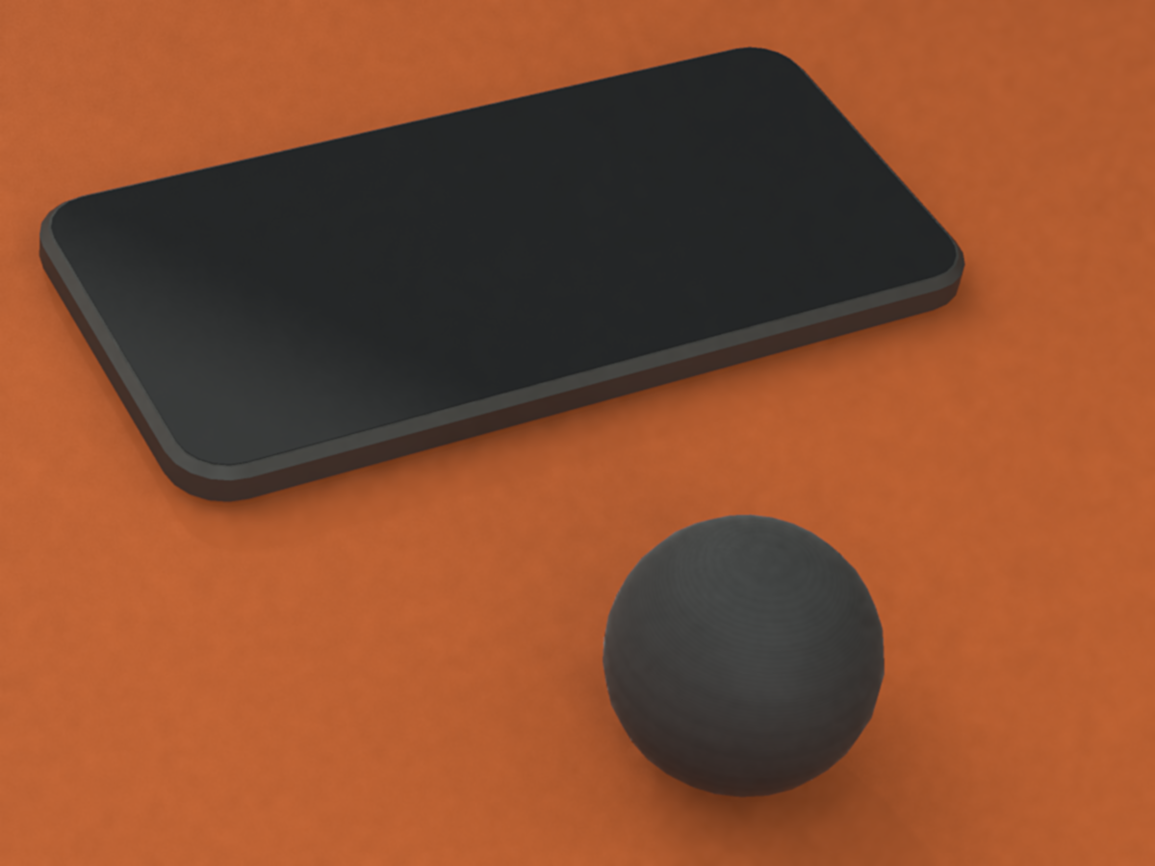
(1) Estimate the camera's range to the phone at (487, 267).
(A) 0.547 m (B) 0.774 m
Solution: A
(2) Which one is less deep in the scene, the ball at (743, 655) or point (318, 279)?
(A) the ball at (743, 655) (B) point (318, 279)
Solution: A
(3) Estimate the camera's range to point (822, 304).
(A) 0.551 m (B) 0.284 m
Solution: A
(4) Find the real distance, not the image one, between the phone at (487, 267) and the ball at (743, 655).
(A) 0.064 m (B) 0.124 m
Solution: B
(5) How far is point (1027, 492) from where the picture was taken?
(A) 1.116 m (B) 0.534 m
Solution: B
